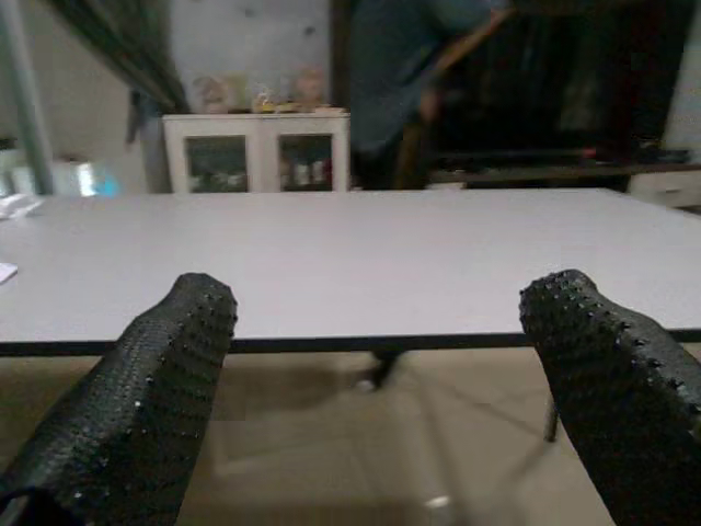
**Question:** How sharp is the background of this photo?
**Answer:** Blurry and soft

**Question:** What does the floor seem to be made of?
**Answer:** The floor seems to be made of smooth, glossy tiles.

**Question:** Pick the nearer of the spot at pixel column 115, row 363 and the white cabinet at column 259, row 148.
**Answer:** The spot at pixel column 115, row 363.

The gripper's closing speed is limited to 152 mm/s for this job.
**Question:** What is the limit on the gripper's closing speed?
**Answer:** 152 mm/s

**Question:** Can you tell how far the spot at pixel column 638, row 330 is from the camera? I need it in centimeters.
**Answer:** Roughly 7.2 cm.

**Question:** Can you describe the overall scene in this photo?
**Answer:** Two black, studded gripper fingers reach toward a mostly empty white table with a dark edge. Behind it are a white cabinet with glass doors, a tied-back curtain, a large dark screen and a blurry person standing. The setting looks like a room in a home.

**Question:** depth of the spot at pixel column 183, row 393
I need it in centimeters.
**Answer:** Roughly 7.2 cm.

